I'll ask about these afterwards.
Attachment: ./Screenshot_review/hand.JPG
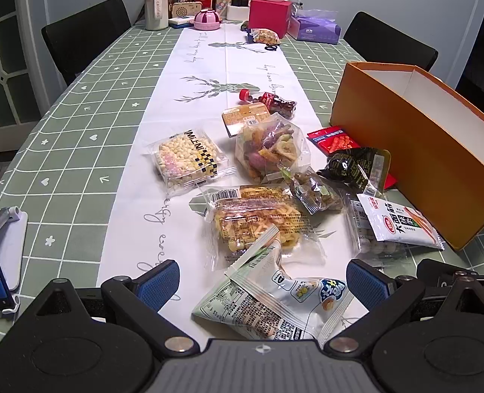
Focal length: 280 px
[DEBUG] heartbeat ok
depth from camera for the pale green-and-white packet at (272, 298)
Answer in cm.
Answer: 19.2
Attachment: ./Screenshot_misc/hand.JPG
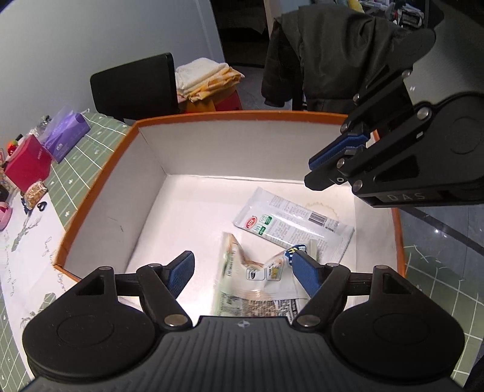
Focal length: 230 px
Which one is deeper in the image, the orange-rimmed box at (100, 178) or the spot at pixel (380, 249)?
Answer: orange-rimmed box at (100, 178)
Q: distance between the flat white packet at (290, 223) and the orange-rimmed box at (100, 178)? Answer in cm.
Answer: 23.3
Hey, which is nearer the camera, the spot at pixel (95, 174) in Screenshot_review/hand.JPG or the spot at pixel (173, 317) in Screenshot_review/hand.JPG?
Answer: spot at pixel (173, 317) in Screenshot_review/hand.JPG
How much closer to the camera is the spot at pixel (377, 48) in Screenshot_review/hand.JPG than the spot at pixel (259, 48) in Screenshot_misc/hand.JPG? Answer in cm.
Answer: 172.0
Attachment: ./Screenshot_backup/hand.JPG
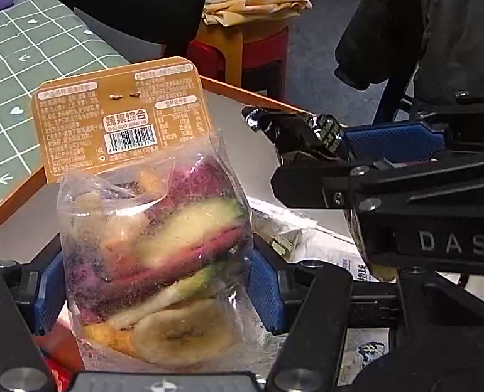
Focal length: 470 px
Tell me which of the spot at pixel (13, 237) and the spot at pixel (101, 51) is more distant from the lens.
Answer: spot at pixel (101, 51)
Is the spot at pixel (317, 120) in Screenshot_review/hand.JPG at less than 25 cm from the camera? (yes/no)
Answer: No.
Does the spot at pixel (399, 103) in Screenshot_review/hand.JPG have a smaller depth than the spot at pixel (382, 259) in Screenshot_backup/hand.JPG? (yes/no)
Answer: No.
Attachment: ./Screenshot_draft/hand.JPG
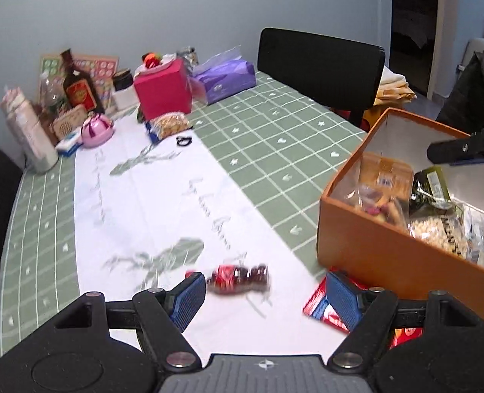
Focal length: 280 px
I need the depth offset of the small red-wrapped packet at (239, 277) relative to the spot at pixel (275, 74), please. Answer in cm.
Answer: -49.5
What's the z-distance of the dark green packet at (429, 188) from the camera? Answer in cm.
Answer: 32.9
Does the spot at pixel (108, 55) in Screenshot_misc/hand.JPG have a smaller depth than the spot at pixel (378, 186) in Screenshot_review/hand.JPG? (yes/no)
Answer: No.
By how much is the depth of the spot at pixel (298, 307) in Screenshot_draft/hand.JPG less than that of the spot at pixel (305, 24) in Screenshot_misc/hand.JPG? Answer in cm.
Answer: 14.2
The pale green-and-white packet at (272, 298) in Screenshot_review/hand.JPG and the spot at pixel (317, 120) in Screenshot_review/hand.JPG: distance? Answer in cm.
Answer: 35.6
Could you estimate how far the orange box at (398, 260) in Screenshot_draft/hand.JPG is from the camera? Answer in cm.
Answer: 23.1
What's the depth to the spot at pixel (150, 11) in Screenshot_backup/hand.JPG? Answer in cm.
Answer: 64.9
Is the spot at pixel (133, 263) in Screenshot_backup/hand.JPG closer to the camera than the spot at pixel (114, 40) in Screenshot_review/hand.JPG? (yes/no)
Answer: Yes.
